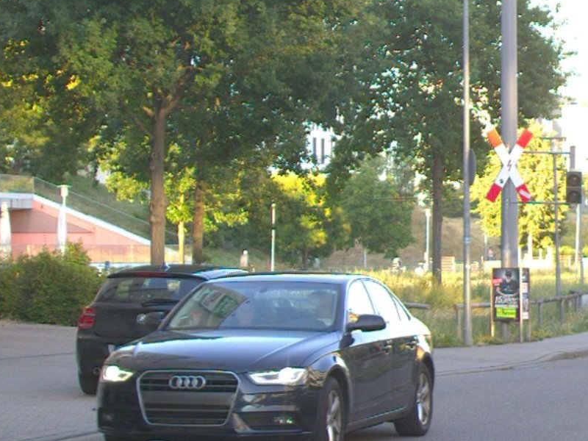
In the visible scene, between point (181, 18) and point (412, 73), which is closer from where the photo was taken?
point (181, 18)

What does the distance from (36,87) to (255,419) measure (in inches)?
1216

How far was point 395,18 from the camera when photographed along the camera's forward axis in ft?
171

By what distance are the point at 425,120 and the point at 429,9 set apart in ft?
11.1

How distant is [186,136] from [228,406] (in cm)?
3310

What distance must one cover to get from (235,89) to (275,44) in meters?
4.14

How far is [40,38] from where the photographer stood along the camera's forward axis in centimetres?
5016

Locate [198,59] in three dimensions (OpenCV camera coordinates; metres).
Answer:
(-1.87, -3.13, 49.39)

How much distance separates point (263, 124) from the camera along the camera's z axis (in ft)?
172

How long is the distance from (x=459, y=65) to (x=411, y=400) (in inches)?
1693

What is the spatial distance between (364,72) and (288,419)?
42.1 m

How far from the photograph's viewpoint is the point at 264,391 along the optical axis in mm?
18681

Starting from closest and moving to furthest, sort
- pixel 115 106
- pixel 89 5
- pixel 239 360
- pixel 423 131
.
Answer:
pixel 239 360, pixel 89 5, pixel 115 106, pixel 423 131

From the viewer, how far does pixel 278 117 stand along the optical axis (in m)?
52.5

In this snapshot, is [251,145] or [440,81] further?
[440,81]

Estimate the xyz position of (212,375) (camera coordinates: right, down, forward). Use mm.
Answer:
(-615, 1152, 18891)

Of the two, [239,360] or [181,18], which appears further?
[181,18]

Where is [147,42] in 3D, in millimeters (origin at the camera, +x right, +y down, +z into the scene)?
(-2849, -3442, 49359)

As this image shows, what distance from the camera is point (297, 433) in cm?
1898

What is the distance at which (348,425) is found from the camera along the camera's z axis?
19.0 metres

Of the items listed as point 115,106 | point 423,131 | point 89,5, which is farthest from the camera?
point 423,131

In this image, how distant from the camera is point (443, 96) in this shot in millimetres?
62458

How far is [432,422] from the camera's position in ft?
71.7
